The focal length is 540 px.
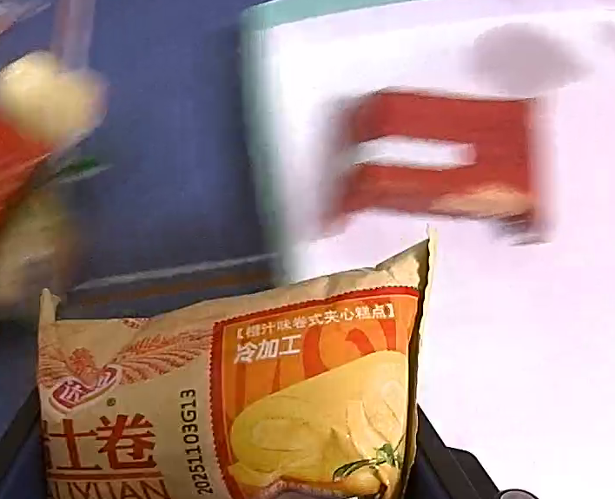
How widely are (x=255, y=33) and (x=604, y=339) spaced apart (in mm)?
173

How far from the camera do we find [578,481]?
154 mm

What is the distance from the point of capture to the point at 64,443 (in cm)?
8.6

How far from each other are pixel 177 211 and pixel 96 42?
11.6 cm

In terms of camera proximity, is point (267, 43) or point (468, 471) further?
point (267, 43)

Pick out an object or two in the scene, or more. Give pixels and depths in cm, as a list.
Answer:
- yellow roll packet [233, 398]: 8.8 cm
- white tray [555, 251]: 18.2 cm

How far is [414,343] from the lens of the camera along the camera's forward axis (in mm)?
95

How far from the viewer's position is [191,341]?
95 mm

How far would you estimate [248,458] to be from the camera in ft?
0.283

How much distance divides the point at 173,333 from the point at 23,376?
0.431 ft

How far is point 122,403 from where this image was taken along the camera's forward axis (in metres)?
0.089

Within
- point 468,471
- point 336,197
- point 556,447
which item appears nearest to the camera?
point 468,471

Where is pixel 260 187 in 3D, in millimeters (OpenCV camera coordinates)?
(-18, -24, 206)

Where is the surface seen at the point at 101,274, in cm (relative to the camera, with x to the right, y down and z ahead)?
(-8.2, 1.0, 20.1)

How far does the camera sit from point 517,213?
6.68 inches

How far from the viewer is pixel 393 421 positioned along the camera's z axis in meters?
0.089

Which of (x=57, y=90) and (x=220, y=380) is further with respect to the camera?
(x=57, y=90)
